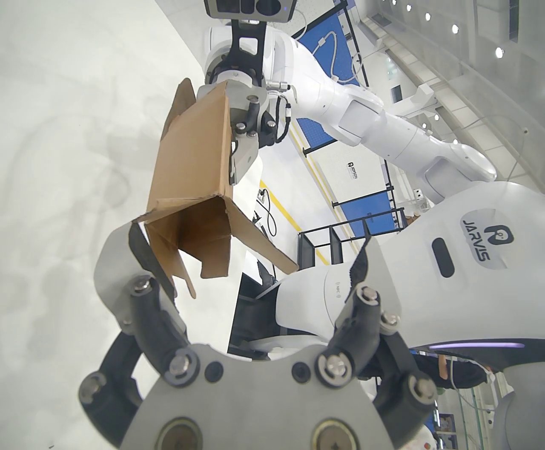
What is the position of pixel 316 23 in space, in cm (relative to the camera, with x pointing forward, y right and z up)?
(208.1, 61.5, 222.9)

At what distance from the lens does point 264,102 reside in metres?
0.193

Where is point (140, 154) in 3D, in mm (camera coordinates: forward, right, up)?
(343, -206, 127)

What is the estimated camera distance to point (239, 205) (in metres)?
0.570

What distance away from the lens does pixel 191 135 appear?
0.149m

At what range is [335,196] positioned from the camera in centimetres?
388.0

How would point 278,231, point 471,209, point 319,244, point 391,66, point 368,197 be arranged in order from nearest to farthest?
point 471,209 → point 278,231 → point 319,244 → point 368,197 → point 391,66

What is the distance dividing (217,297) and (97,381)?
1.230 ft

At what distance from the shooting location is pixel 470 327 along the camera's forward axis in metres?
0.269

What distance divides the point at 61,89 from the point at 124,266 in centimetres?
34.8

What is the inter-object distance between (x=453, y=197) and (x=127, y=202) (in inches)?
22.06

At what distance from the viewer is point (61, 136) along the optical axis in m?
0.247

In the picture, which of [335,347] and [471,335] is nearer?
[335,347]

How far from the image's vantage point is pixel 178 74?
0.463m

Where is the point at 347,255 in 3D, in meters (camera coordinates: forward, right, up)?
(3.669, 1.573, -0.489)

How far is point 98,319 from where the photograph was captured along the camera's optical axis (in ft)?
0.781

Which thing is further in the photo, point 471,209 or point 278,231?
point 278,231

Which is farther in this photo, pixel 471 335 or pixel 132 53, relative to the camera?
pixel 132 53

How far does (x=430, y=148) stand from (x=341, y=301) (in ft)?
1.248

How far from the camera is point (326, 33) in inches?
83.71

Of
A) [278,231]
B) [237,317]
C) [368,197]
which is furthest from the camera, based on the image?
[368,197]

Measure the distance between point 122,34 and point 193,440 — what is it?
57.2cm

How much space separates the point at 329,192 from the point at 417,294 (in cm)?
369.6
